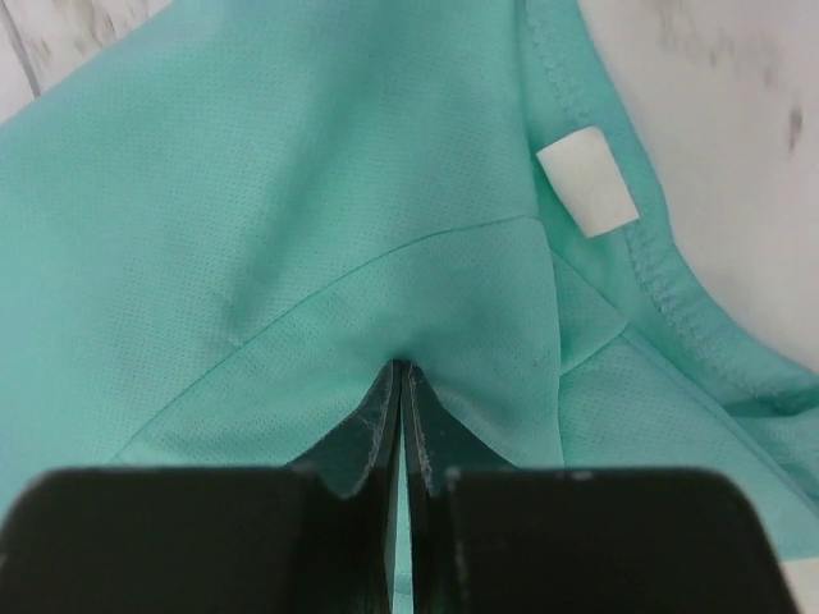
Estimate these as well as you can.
the white label near column 585, row 182 est. width = 0.7 in
the white label near column 585, row 182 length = 1.1 in
measured distance the white label near column 585, row 182 to the collar near column 701, row 310 = 1.9 in
